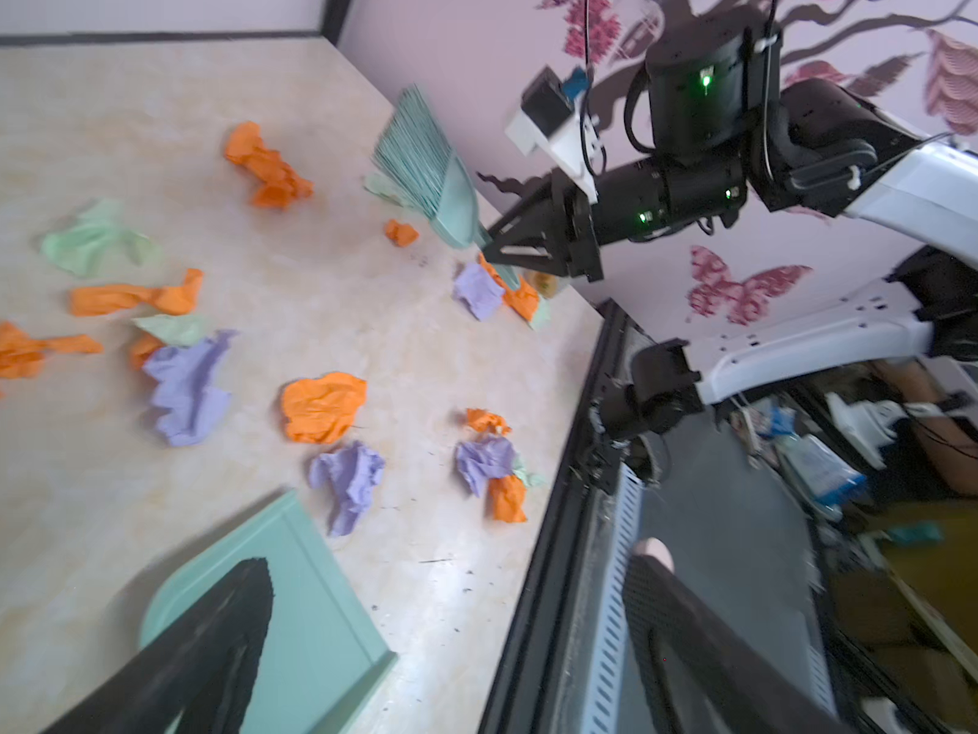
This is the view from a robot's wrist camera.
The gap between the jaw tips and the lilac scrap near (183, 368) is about 301 mm.
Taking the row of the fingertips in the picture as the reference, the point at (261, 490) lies above it.
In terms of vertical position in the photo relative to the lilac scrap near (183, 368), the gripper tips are further down.
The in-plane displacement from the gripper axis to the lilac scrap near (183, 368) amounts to 197 mm to the left and 65 mm down.
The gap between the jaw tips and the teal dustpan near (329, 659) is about 267 mm.
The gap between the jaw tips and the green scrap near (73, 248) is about 411 mm.
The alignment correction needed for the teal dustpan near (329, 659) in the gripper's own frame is 80 mm to the left and 230 mm down.
